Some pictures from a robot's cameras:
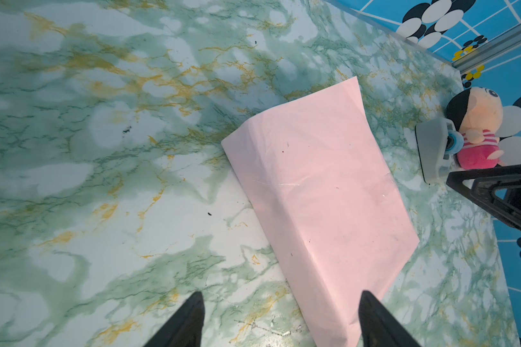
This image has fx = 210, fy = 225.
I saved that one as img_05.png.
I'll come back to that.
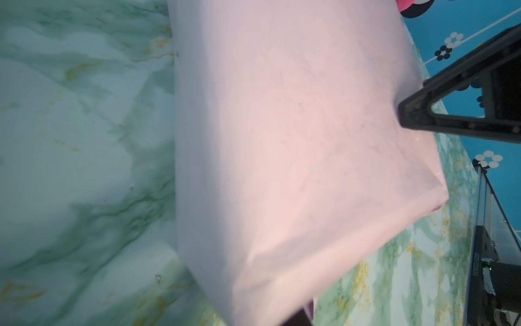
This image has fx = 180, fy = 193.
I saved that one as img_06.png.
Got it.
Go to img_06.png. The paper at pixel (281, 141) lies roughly 7 centimetres from the fingertips.
